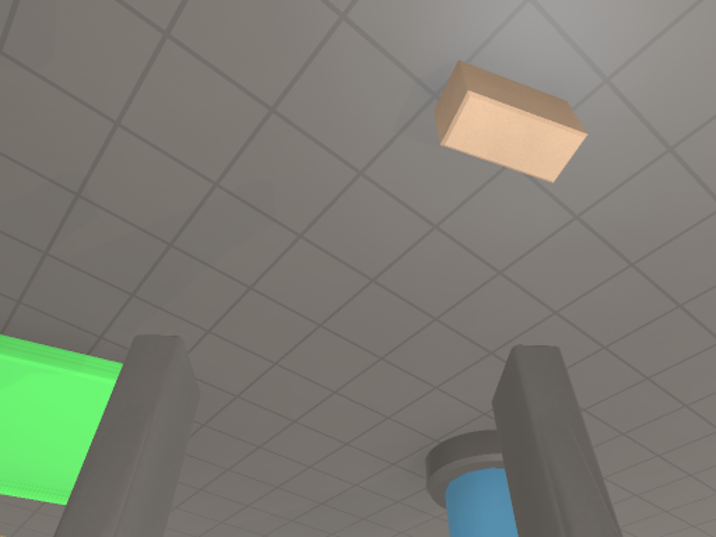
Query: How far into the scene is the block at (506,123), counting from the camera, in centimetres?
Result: Roughly 17.3 centimetres.
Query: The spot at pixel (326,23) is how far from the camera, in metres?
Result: Roughly 0.180 metres.
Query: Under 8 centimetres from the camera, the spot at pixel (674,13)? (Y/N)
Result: N.
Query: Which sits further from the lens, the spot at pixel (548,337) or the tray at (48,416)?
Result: The tray at (48,416).
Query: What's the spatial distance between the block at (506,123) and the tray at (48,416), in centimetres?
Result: Roughly 33.4 centimetres.
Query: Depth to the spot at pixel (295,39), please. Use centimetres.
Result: Roughly 18.3 centimetres.
